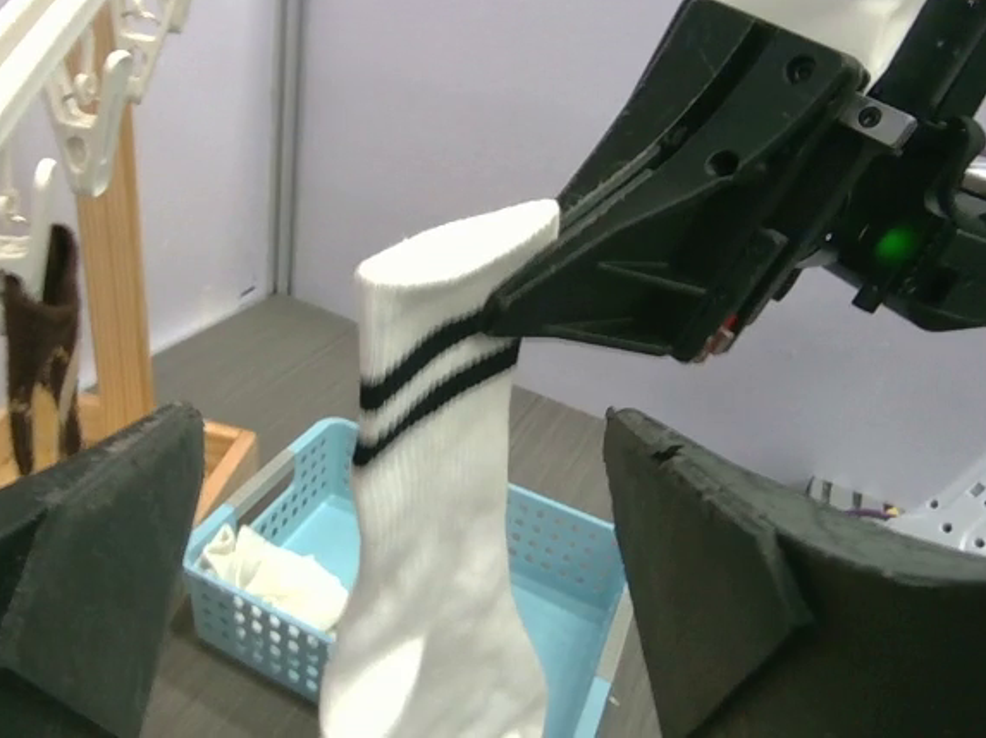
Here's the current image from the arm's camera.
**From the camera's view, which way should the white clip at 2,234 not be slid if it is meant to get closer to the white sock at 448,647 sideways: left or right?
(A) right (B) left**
B

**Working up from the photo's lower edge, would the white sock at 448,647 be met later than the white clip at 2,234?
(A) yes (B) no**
B

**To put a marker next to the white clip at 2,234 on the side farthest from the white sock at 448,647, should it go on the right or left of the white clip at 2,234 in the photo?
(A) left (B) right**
A

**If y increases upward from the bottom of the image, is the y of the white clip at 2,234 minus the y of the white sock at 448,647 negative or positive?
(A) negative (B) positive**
B

